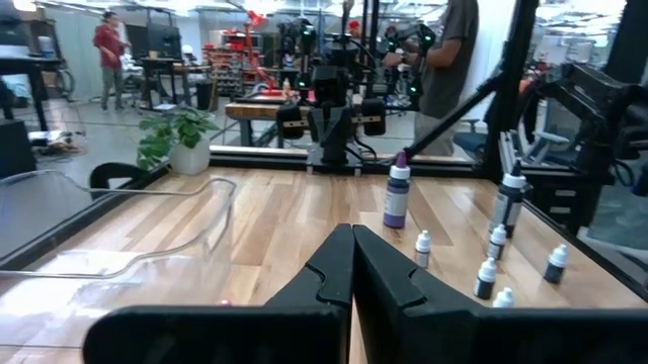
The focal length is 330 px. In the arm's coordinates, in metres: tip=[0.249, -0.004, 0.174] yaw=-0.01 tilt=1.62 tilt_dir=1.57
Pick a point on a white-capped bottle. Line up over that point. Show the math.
White-capped bottle: at (423, 242)
Spot straight below the gripper: below the picture
Offset right in the picture ≈ 0.117 m
Offset up in the picture ≈ 0.283 m
Picture right, in the arm's axes = (cos(yaw), sin(yaw)) = (cos(-0.01), sin(-0.01)) = (1.000, -0.010)
Picture up, in the arm's axes = (-sin(yaw), cos(yaw)) = (0.010, 1.000)
Move = offset right × picture right + offset up × picture up = 0.117 × (1.000, -0.010) + 0.283 × (0.010, 1.000) = (0.120, 0.282) m
Target = tip + move = (0.249, -0.004) + (0.120, 0.282) = (0.369, 0.278) m
Length of the move = √(0.120² + 0.282²) = 0.306 m
Lined up before the move (within 0.02 m)? 0.306 ≥ 0.02, so no
